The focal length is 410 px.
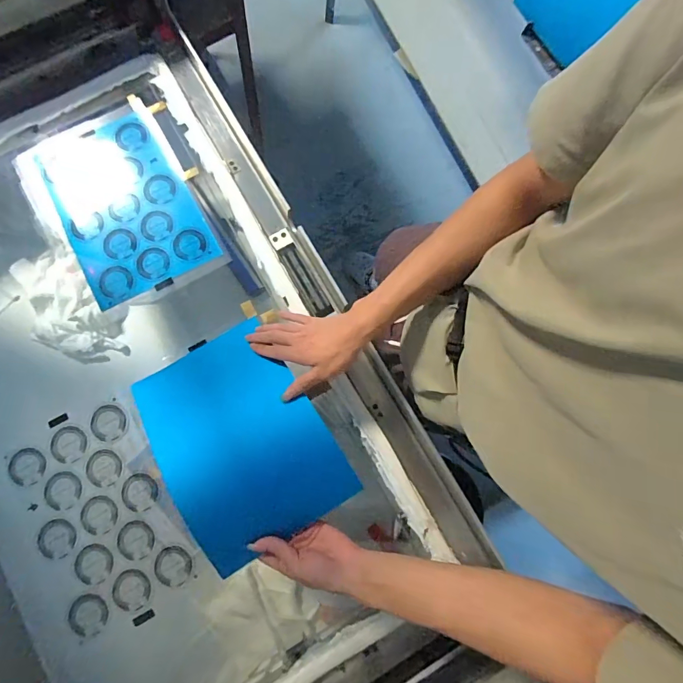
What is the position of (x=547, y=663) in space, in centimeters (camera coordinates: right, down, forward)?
(17.8, 28.1, 38.7)

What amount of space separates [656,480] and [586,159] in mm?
237

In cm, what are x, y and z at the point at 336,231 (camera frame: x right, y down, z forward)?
(-2.6, -43.1, 156.8)

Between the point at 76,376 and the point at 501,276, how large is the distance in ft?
2.500

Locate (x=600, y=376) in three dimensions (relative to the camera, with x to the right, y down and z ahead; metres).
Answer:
(0.160, 0.021, 0.271)

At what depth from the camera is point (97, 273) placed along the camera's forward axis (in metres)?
0.614

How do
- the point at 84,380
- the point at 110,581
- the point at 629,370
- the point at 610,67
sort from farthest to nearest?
the point at 84,380, the point at 110,581, the point at 610,67, the point at 629,370

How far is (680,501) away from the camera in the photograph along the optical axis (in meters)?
0.224

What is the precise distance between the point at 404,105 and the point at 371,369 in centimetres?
143.3

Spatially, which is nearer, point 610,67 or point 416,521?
point 610,67

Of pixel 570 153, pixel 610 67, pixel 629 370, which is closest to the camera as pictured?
pixel 629 370

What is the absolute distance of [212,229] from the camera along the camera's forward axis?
2.126ft

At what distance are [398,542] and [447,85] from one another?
5.516 feet

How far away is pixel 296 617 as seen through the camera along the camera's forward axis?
28.11 inches

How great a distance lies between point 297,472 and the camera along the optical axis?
57.8cm

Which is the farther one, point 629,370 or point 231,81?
point 231,81

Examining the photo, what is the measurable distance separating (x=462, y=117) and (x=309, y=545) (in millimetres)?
1723

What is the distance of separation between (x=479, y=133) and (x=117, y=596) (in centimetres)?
186.1

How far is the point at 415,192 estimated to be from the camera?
160.4 centimetres

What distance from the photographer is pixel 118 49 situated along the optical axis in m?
0.687

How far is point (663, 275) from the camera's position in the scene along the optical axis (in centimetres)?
21.5

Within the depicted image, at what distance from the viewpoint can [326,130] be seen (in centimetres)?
158.8
